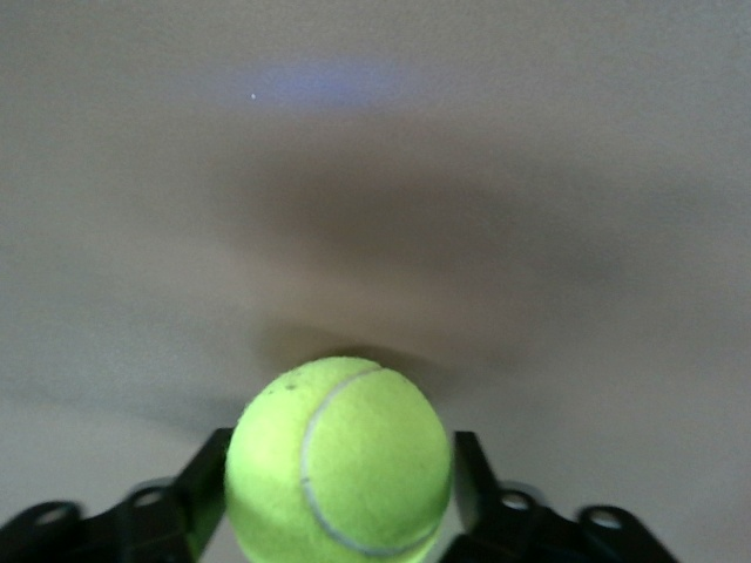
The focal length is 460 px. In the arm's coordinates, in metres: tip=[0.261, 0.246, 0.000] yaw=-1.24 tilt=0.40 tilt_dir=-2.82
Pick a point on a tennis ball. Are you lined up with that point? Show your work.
Tennis ball: pixel (338, 459)
Where the gripper would land: (349, 428)
Offset right in the image ≈ 0.001 m
Offset up in the image ≈ 0.041 m (as if seen from straight overhead; perspective puts the point's pixel below the landing spot)
Image right, in the arm's axes = (cos(yaw), sin(yaw)) = (cos(-1.24), sin(-1.24)) = (0.325, -0.946)
Image up, in the arm's axes = (-sin(yaw), cos(yaw)) = (0.946, 0.325)
Move = offset right * image right + offset up * image up = 0.001 * (0.325, -0.946) + 0.041 * (0.946, 0.325) = (0.039, 0.012) m
Goal = tip + move = (0.261, 0.246) + (0.039, 0.012) = (0.300, 0.258) m
Distance to move = sqrt(0.039^2 + 0.012^2) = 0.041 m
Lined up (within 0.02 m)? 0.041 >= 0.02, so no
